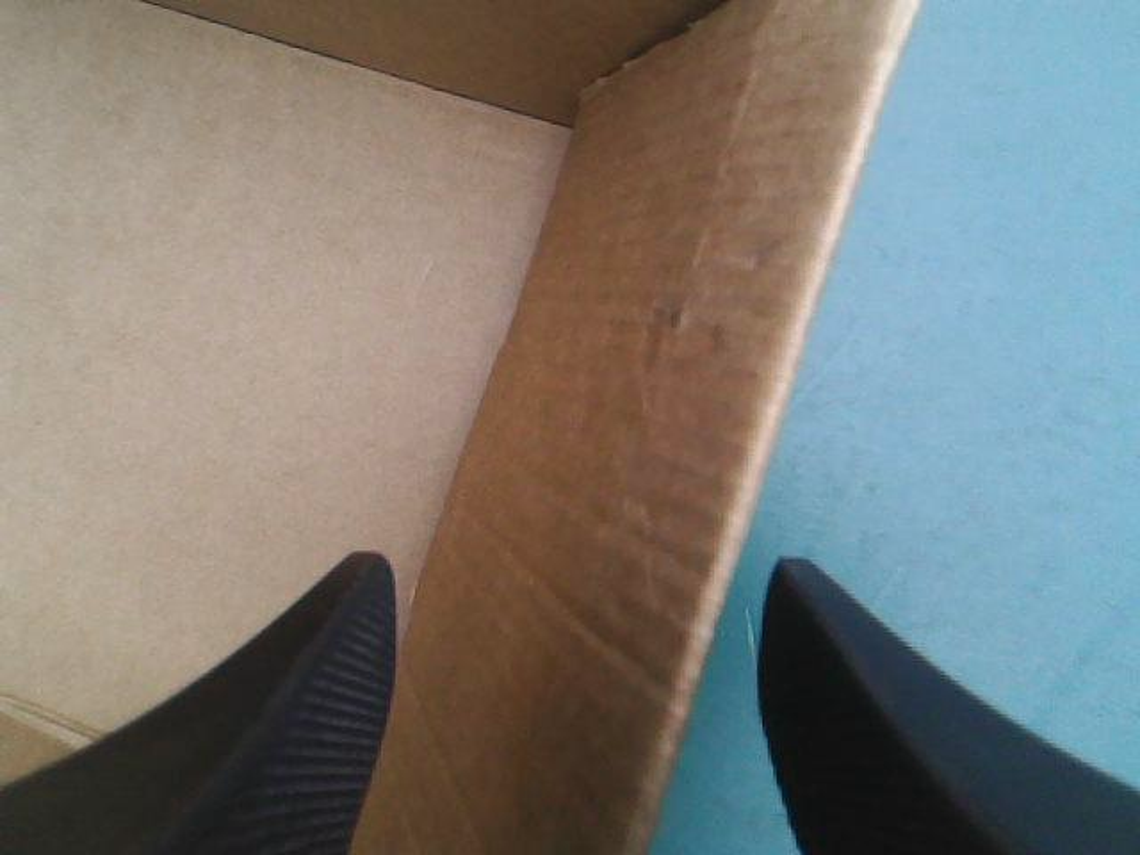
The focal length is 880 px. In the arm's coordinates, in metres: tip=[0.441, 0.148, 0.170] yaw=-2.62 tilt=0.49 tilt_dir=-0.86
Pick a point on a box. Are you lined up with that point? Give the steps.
Box: pixel (303, 339)
Spot straight below the gripper: (607, 566)
Gap right in the image ≈ -0.077 m
Gap up in the image ≈ 0.053 m
Image right, in the arm's axes = (cos(yaw), sin(yaw)) = (cos(-2.62), sin(-2.62)) = (-0.867, -0.498)
Image up, in the arm's axes = (-sin(yaw), cos(yaw)) = (0.498, -0.867)
Move = gap right × image right + gap up × image up = -0.077 × (-0.867, -0.498) + 0.053 × (0.498, -0.867) = (0.093, -0.008) m
New position = tip + move = (0.441, 0.148) + (0.093, -0.008) = (0.534, 0.140) m
Length of the move = √(0.093² + (-0.008)²) = 0.093 m
Lined up (within 0.02 m)? 0.093 ≥ 0.02, so no
